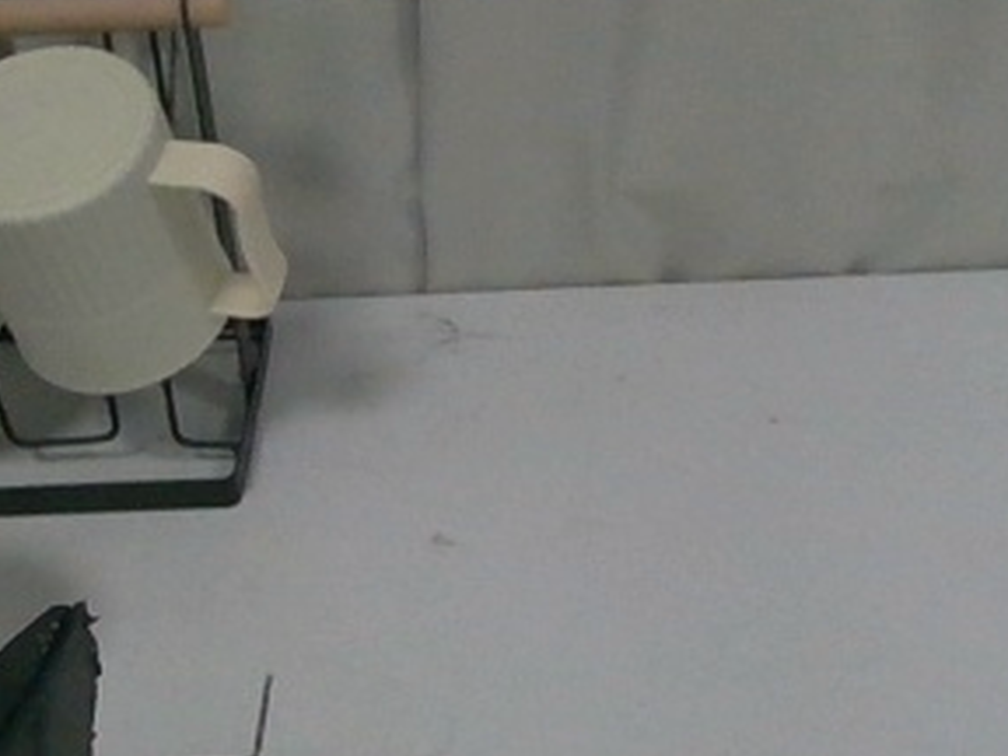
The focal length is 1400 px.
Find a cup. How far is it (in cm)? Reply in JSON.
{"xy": [61, 180], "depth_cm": 42.8}
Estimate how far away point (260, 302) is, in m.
0.498
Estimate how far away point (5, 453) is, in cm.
55.3
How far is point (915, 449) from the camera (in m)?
0.550
